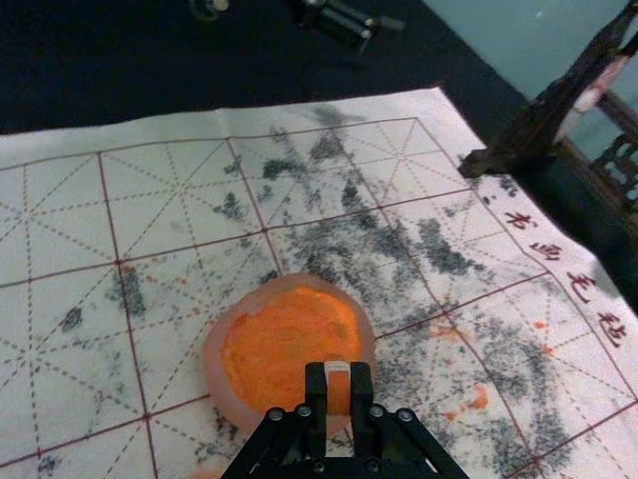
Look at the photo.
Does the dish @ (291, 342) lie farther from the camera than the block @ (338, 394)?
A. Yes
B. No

A.

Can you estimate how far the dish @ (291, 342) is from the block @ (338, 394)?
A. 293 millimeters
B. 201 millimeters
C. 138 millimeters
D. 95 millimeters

D.

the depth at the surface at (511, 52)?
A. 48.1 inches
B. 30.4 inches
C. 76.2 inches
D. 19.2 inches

D.

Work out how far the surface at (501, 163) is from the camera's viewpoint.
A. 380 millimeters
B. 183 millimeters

A.

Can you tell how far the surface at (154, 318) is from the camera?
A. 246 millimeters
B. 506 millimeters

A.

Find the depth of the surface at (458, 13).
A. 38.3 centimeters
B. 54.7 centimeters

B.

